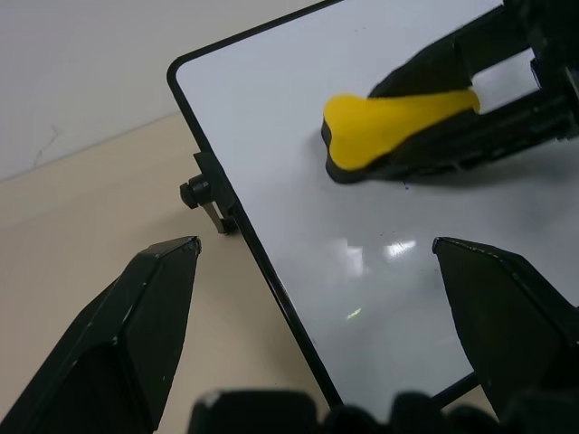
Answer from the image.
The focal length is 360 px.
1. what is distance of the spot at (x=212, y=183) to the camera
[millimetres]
around 154 millimetres
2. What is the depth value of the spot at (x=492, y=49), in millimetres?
around 138 millimetres
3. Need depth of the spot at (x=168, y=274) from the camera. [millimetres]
around 78 millimetres
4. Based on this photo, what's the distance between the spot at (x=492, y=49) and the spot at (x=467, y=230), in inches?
around 2.9 inches
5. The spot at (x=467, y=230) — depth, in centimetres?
around 14.8 centimetres
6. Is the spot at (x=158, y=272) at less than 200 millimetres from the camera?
yes
